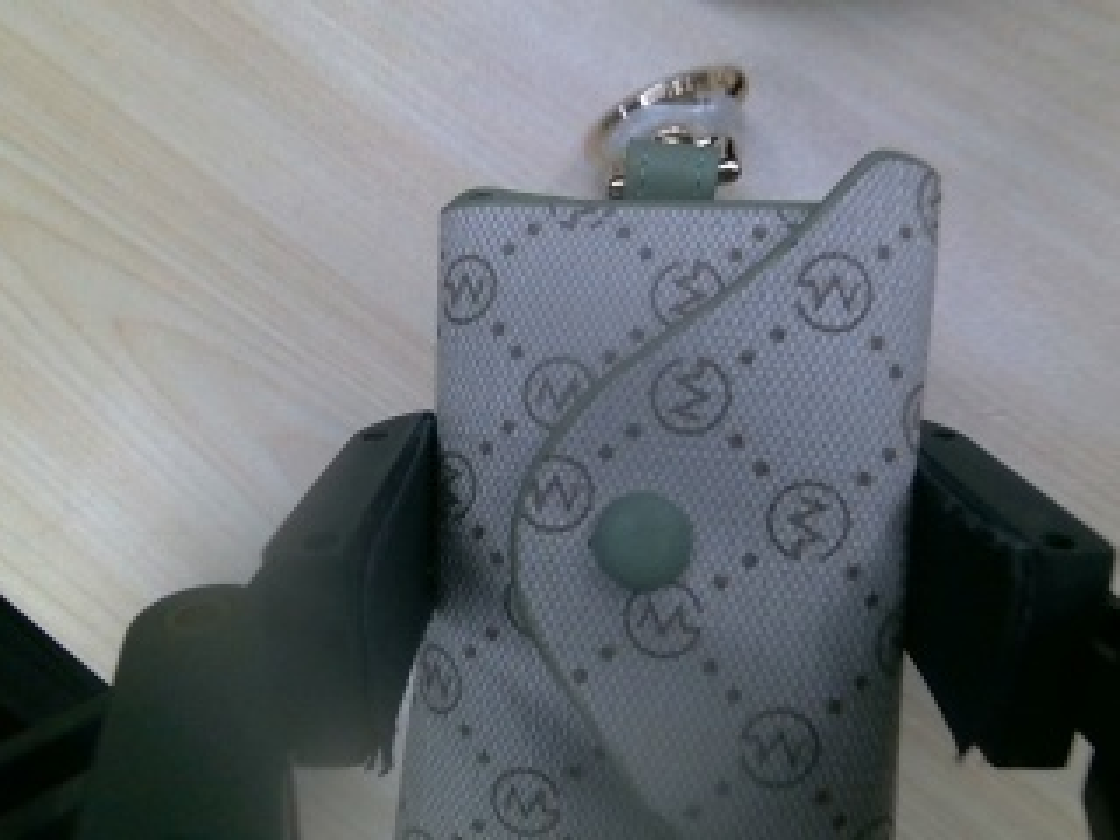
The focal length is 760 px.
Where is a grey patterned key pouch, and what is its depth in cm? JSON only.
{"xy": [656, 680], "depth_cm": 7.2}
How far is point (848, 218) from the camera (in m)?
0.071
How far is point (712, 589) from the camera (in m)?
0.071
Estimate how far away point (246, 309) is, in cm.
15.8
